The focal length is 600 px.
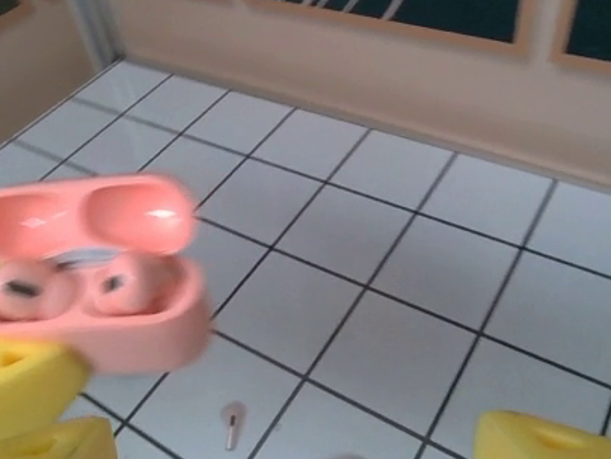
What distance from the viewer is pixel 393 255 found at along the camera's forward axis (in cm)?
53.7

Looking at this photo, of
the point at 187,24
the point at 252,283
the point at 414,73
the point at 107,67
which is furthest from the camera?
the point at 107,67

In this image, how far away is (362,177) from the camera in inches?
24.13

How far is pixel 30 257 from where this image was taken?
0.504 ft

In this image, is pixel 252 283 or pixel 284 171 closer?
pixel 252 283

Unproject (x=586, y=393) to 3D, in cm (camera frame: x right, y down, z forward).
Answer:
(19.9, 11.6, 43.0)

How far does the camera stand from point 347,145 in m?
0.651

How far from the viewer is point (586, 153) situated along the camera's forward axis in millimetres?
583

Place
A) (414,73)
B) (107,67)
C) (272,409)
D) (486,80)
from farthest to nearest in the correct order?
(107,67), (414,73), (486,80), (272,409)

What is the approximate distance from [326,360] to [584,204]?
28.3cm

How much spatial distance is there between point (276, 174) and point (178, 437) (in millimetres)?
294

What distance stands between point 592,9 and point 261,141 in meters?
0.346

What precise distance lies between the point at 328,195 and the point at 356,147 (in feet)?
0.264

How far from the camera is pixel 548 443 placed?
0.263 ft

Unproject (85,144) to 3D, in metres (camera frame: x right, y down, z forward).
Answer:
(-0.266, -0.103, 0.707)

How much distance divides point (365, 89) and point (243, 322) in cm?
32.0

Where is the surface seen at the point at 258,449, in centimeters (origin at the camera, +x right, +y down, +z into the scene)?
(-3.4, 15.7, 42.4)

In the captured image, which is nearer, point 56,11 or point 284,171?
point 284,171

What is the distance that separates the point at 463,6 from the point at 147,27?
0.463 metres

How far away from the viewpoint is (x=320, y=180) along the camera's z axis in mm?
616

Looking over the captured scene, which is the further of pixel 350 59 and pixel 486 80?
pixel 350 59

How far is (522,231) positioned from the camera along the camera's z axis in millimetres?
541

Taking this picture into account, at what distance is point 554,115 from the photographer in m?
0.575
